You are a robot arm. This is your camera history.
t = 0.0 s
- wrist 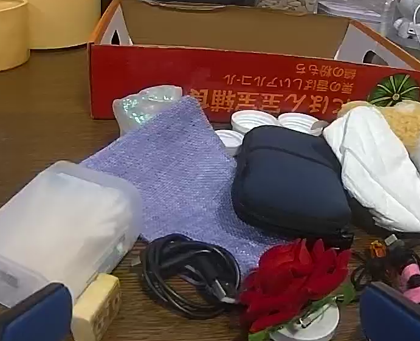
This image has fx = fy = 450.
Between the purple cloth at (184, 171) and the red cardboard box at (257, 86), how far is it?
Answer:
About 0.133 metres.
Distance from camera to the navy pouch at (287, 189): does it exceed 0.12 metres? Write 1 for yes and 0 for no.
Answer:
1
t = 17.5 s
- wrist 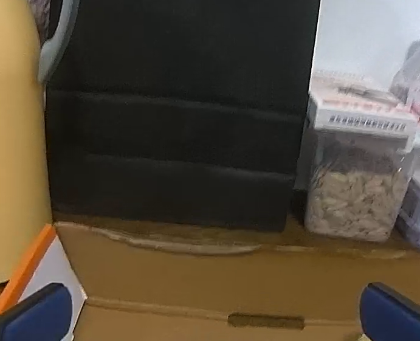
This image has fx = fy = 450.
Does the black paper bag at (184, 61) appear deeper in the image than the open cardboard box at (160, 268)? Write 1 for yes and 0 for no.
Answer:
1
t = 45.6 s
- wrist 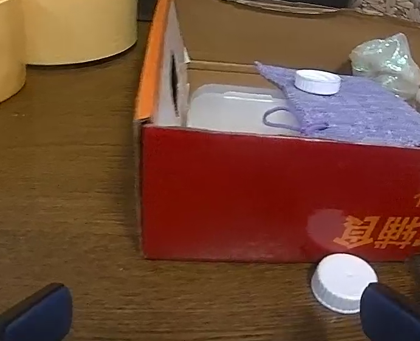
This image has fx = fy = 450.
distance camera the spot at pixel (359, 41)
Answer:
About 0.374 metres.
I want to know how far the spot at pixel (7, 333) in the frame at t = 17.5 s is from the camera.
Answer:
About 0.098 metres.
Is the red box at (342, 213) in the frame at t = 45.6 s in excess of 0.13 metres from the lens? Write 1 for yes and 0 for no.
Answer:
1
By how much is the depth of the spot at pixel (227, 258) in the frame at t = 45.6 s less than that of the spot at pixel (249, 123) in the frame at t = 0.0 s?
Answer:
0.180 metres.
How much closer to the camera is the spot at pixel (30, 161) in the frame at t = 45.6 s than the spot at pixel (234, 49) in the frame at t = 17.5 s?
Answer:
0.146 metres.
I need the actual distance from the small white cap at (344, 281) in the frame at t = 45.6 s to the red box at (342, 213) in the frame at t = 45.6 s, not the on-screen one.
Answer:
About 0.031 metres.
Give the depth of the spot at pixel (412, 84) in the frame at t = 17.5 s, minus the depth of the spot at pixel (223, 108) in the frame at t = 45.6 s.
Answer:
0.251 metres.
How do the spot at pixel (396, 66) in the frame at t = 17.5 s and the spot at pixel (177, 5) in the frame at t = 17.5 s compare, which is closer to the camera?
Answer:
The spot at pixel (177, 5) in the frame at t = 17.5 s.
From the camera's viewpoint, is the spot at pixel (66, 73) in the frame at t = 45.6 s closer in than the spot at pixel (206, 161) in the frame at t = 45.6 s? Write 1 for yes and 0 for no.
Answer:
0
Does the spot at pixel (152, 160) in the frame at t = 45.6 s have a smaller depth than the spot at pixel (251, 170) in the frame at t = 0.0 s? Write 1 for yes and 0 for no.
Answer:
1
